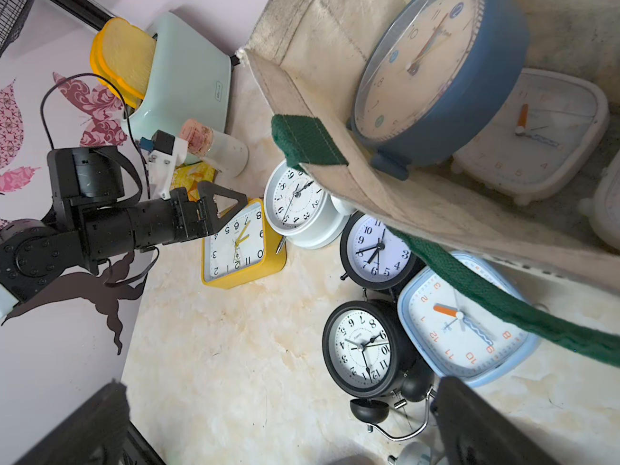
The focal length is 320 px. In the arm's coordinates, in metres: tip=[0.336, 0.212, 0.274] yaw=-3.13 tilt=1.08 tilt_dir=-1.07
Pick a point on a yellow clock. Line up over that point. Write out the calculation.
Yellow clock: at (241, 256)
Spot straight below the gripper: (485, 384)
Gap right in the picture ≈ -0.286 m
Gap up in the picture ≈ 0.158 m
Picture right, in the arm's axes = (cos(yaw), sin(yaw)) = (cos(-3.13), sin(-3.13)) = (-1.000, -0.012)
Picture up, in the arm's axes = (-sin(yaw), cos(yaw)) = (0.012, -1.000)
Move = gap right · picture right + gap up · picture up = -0.286 · (-1.000, -0.012) + 0.158 · (0.012, -1.000) = (0.288, -0.155) m
Goal = tip + move = (0.336, 0.212) + (0.288, -0.155) = (0.624, 0.057) m
Distance to move = √(0.288² + (-0.155)²) = 0.327 m
Lined up before moving (within 0.02 m)? 0.327 ≥ 0.02, so no
